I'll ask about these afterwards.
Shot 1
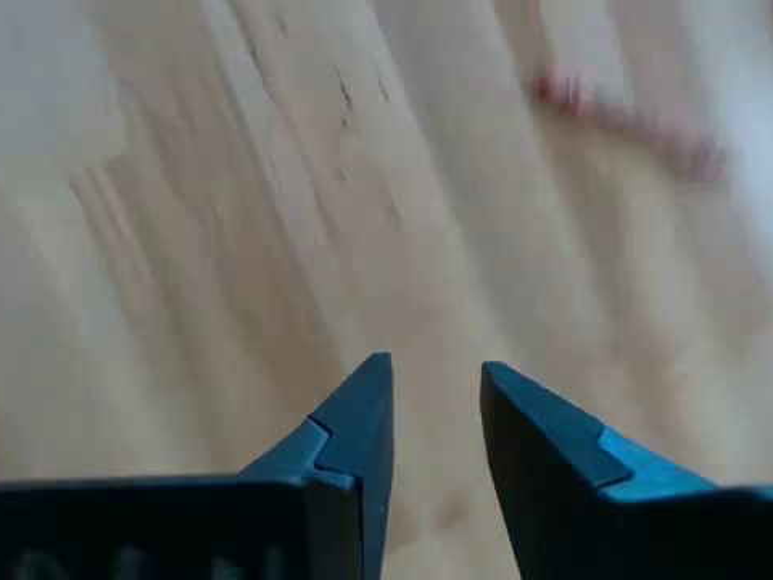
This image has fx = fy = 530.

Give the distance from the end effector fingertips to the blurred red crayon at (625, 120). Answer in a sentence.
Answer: That's about 153 millimeters.
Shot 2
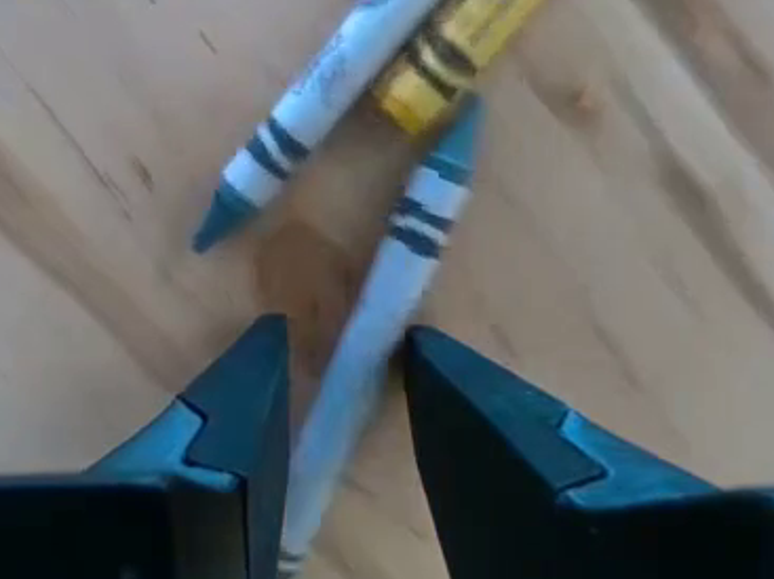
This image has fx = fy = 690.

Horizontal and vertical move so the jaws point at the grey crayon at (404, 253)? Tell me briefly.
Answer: Approximately 5 millimeters right and 18 millimeters up.
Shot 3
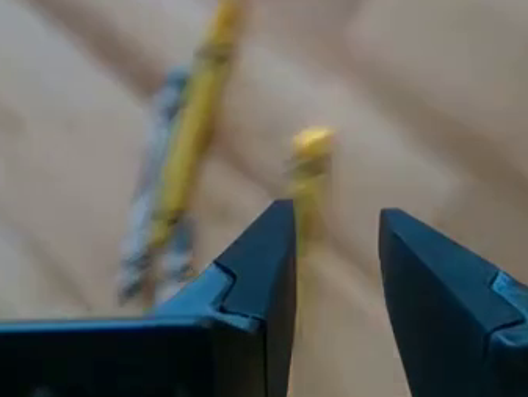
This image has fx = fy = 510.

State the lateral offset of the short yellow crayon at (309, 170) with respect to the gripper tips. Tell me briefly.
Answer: Approximately 8 millimeters left.
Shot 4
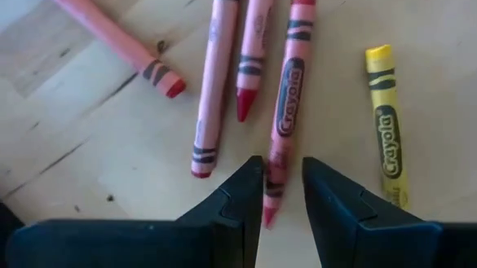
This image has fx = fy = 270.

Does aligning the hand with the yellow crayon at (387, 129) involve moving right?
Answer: Yes.
